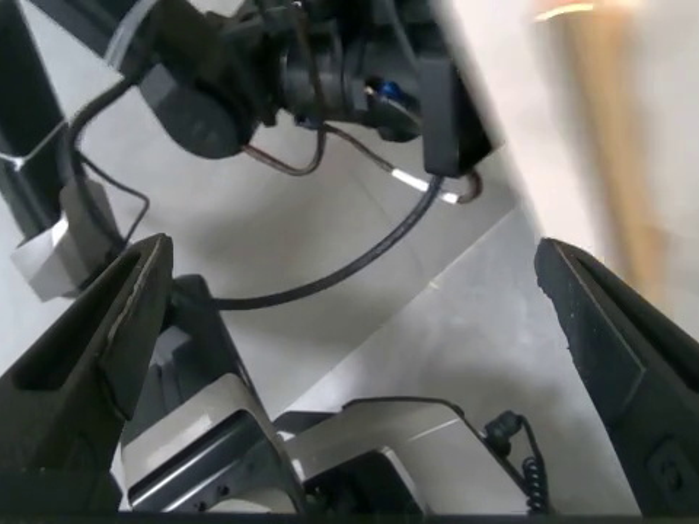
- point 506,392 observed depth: 79.0cm.
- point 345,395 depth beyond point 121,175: 31.9cm.
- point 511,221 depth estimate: 96.9cm.
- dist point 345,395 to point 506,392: 32.2cm.
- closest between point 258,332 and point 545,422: Point 545,422.
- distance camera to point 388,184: 82.9cm.
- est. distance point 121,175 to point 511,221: 71.6cm.
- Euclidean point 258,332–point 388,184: 36.1cm.
